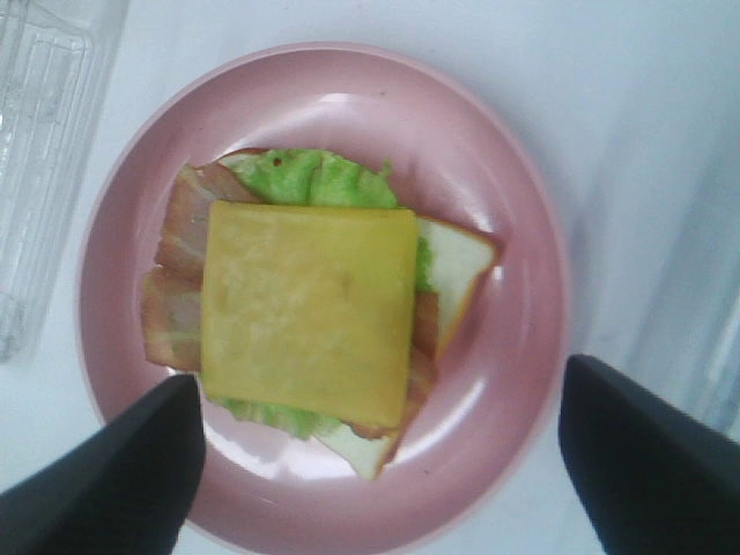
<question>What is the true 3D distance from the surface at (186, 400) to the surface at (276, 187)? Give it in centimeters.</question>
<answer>Straight line: 13.6 centimeters.</answer>
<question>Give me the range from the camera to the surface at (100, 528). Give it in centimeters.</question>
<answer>The surface at (100, 528) sits about 7.9 centimeters away.</answer>
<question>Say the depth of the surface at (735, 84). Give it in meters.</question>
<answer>It's about 0.222 meters away.</answer>
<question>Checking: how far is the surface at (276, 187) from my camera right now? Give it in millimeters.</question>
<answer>Maybe 235 millimeters.</answer>
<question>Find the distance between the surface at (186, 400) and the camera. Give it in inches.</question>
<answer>4.4 inches.</answer>
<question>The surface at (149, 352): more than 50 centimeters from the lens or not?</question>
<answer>no</answer>
